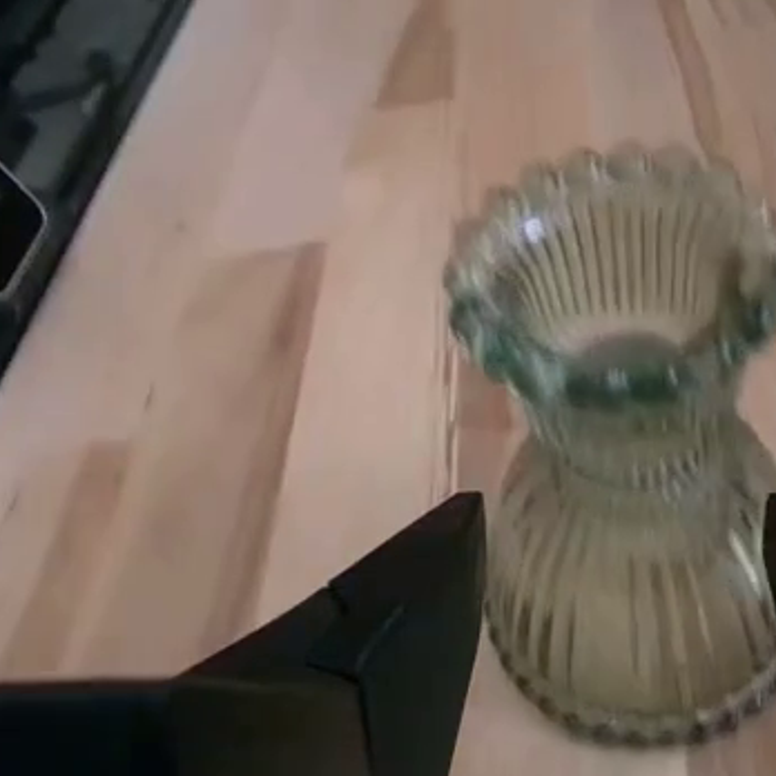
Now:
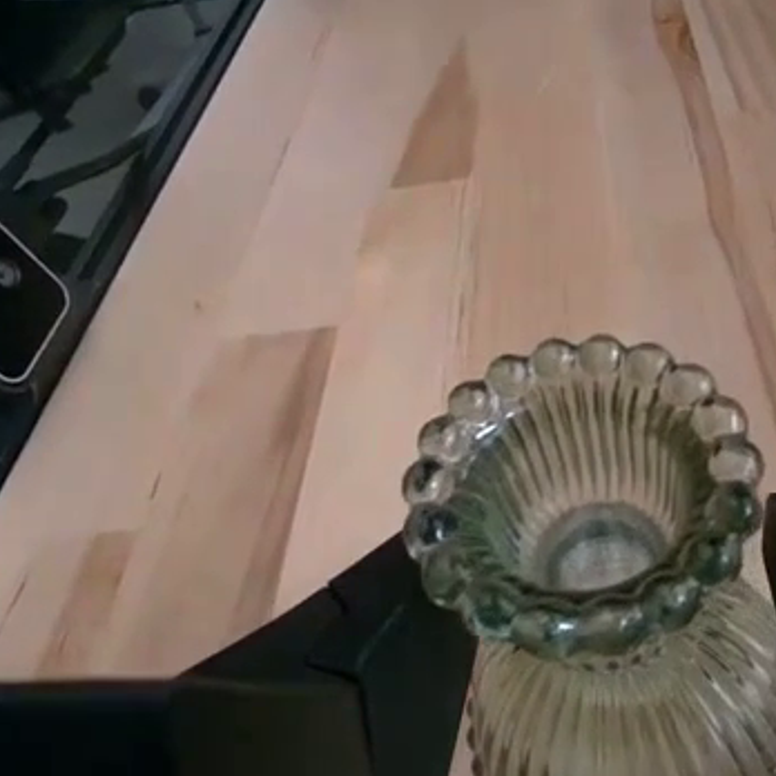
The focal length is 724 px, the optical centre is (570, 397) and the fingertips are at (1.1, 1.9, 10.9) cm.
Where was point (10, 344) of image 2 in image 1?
out of view
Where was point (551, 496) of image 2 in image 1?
[577, 319]
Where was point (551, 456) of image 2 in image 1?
[577, 274]
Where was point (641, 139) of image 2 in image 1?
[623, 56]
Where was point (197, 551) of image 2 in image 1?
[197, 454]
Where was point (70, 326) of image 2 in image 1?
[48, 251]
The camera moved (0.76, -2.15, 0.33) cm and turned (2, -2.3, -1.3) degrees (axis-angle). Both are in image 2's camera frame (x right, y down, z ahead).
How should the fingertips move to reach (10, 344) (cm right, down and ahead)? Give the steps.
Match in image 1: out of view, so can't triangulate
Depth by eye ~ 22.1 cm
Right of the camera ~ -17.4 cm
Down from the camera ~ -1.7 cm
From the fingertips = (right, down, depth) - fingertips = (-17.4, -1.7, 22.1) - (1.1, 1.9, 10.9) = (-18.5, -3.6, 11.2) cm
Is that point where the fingertips would close? no
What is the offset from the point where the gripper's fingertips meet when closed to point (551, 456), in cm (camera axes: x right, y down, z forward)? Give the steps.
Match in image 1: (577, 274)
Lens distortion: small
With the camera's turn undone = (577, 274) rotated by (-2, 2.3, 1.3) degrees = (608, 300)
Shift in y = 300 - 456 = -156 px
Pixels from centre = 300 - 397 = -97 px
Depth = (focal length * move down - pixels from centre * move ahead) / shift = (724 * (-2.15) - (-97) * 0.33) / (-156) = (-1556.6 - (-32.01)) / (-156) = -1524.59 / (-156) = 9.8 cm
Right of the camera = (x - centre x) * depth / focal length = (551 - 570) * 9.8 / 724 = -0.3 cm
Down from the camera = (y - centre y) * depth / focal length = (456 - 397) * 9.8 / 724 = 0.8 cm
From the fingertips = (right, down, depth) - fingertips = (-0.3, 0.8, 9.8) - (1.1, 1.9, 10.9) = (-1.4, -1.1, -1.1) cm
Is that point where the fingertips would close? maybe
